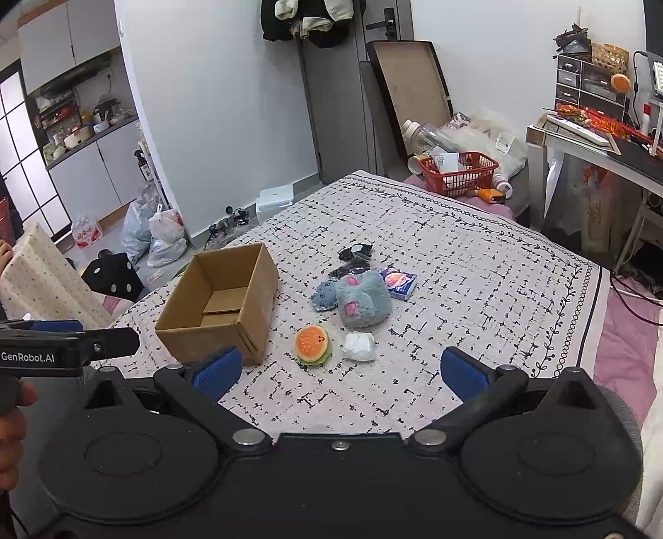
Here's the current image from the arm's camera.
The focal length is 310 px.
1. Suppose you trimmed away the left half of the picture. Would most of the cardboard box @ <222, 302> remain? Return JSON.
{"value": "no"}
2. For someone facing the lens head-on, which arm, left or right, would have to reach across their body to touch the cardboard box @ <222, 302>? Return JSON.
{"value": "left"}
